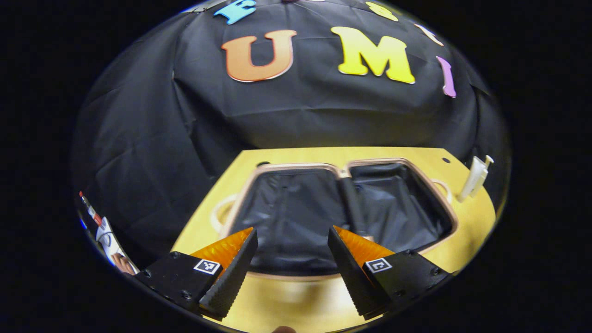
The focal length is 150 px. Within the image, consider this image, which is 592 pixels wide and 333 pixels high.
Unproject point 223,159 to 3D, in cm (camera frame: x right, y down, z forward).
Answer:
(-34.0, -4.6, 63.6)

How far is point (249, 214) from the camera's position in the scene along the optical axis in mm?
263

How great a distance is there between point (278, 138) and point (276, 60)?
35.8 cm

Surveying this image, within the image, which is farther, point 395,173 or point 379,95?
point 379,95

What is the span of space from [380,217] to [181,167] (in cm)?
73.8

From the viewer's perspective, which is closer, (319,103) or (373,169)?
(373,169)

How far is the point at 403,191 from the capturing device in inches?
12.15

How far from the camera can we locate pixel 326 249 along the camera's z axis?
0.641ft

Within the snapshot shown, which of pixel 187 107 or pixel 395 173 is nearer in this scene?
pixel 395 173

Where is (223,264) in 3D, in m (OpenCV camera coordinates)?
(-0.048, 0.072, 0.068)

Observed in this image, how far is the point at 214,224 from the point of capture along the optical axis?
258 mm

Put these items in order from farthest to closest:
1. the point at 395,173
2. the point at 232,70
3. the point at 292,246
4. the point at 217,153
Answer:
the point at 217,153, the point at 232,70, the point at 395,173, the point at 292,246

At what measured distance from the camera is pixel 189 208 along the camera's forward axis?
0.55 m

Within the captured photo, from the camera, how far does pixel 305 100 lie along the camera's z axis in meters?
0.48

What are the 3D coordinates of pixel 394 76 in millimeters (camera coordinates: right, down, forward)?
(385, -407, 358)

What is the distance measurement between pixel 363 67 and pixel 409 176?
456 mm

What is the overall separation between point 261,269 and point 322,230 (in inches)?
4.99

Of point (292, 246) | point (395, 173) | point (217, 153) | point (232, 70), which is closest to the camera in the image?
point (292, 246)

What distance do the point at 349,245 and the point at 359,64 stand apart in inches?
23.79

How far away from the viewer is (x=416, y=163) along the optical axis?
0.42 meters

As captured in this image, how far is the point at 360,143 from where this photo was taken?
0.55m

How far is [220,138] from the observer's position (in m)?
0.58

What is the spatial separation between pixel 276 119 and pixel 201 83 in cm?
39.0
